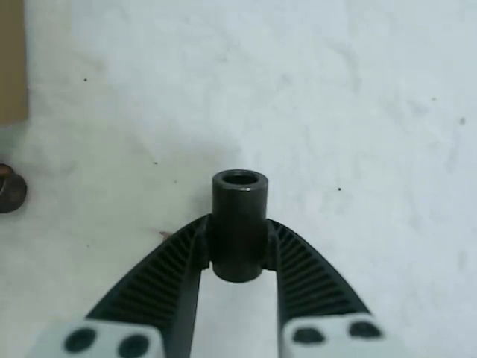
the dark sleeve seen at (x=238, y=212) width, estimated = 22 millimetres
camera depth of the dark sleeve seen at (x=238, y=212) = 110 millimetres
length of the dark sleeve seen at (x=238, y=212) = 40 millimetres
